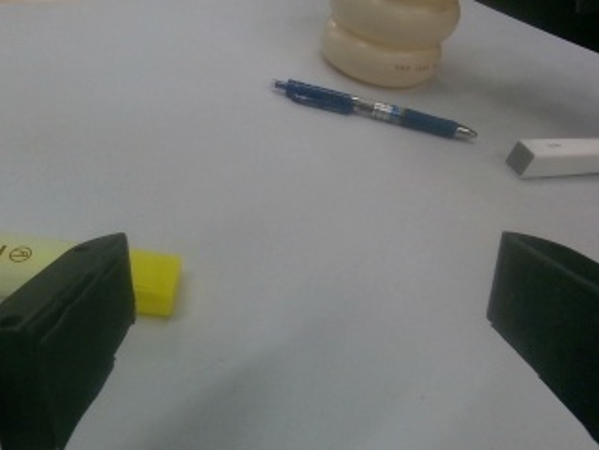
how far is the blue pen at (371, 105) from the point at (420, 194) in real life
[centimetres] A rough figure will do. 8 centimetres
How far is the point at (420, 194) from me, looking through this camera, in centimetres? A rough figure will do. 24 centimetres
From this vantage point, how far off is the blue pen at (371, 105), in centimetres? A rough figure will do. 29 centimetres
